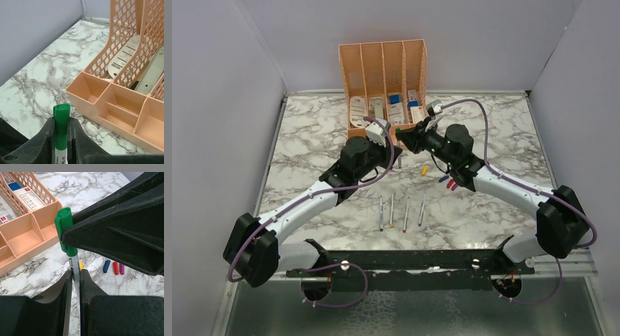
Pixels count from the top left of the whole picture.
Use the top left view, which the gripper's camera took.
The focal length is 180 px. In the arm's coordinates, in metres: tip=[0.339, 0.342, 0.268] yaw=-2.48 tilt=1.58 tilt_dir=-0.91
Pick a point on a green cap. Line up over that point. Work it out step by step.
Green cap: at (60, 114)
Where the gripper would land: (62, 121)
Gap right in the picture ≈ 0.003 m
Gap up in the picture ≈ -0.004 m
Picture right, in the arm's axes = (cos(yaw), sin(yaw)) = (cos(-2.48), sin(-2.48)) = (-0.789, -0.614)
Picture up, in the arm's axes = (-sin(yaw), cos(yaw)) = (0.614, -0.789)
Move = gap right × picture right + gap up × picture up = 0.003 × (-0.789, -0.614) + (-0.004) × (0.614, -0.789) = (-0.005, 0.001) m
New position = tip + move = (0.339, 0.342) + (-0.005, 0.001) = (0.334, 0.343) m
Distance to move = √((-0.005)² + 0.001²) = 0.005 m
Lined up before the move (within 0.02 m)? 0.005 < 0.02, so yes
